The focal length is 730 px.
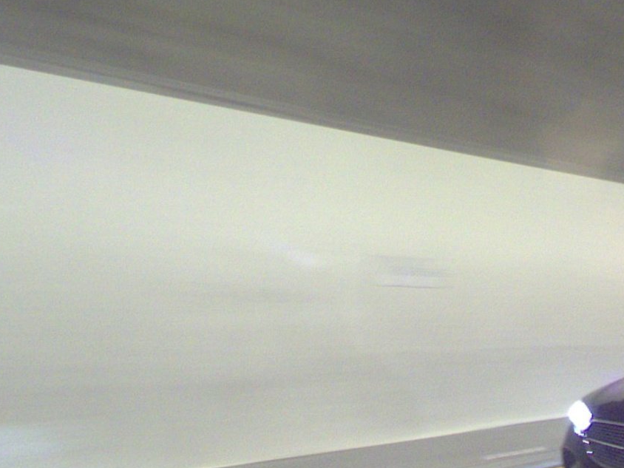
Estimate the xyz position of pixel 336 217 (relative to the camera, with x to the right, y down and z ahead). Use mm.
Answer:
(250, -155, 7336)

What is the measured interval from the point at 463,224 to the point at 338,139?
187 cm

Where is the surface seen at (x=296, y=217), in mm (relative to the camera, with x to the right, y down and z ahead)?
(-121, -145, 7114)

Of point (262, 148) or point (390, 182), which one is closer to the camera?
point (262, 148)

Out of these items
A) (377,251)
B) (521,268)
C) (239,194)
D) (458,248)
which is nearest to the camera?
(239,194)

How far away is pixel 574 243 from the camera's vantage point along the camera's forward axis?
921 cm

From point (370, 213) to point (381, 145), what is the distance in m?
0.66

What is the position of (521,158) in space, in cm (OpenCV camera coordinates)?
(247, -87, 849)

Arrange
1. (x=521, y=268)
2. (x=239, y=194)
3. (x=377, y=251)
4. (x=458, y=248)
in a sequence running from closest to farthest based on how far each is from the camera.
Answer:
(x=239, y=194), (x=377, y=251), (x=458, y=248), (x=521, y=268)

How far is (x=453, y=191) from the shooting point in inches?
317

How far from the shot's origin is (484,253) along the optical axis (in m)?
8.38

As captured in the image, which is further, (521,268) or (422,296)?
(521,268)

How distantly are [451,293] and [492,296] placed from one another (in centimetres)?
64

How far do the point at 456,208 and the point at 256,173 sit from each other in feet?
7.98

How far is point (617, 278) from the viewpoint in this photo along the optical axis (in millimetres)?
9623

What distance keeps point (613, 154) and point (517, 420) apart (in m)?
3.69

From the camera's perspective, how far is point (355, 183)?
7438 mm

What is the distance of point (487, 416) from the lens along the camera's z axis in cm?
782

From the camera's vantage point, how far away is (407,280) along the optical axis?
7.74m

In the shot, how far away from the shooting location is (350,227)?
746 centimetres

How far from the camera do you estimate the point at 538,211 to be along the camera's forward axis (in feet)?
28.8

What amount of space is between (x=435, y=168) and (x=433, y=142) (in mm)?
272

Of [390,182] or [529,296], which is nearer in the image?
[390,182]
